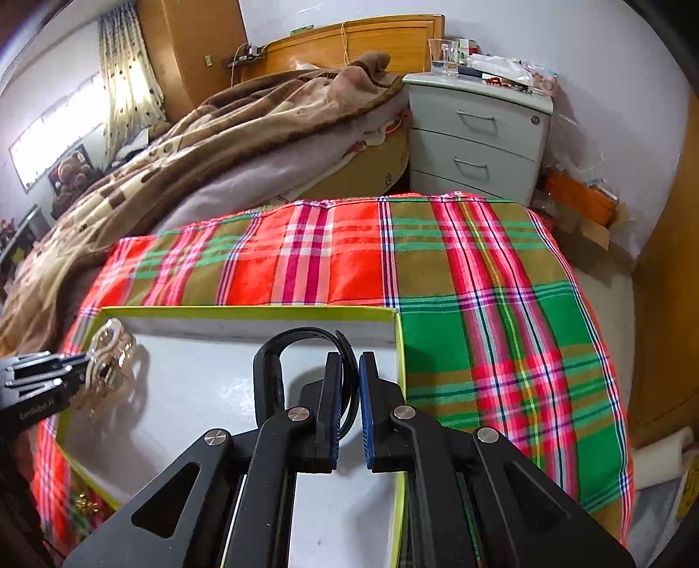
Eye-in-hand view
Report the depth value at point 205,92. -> Roughly 1.245 m
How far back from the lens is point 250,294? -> Roughly 0.201 m
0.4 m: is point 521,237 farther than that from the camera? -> No
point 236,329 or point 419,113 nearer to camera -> Point 236,329
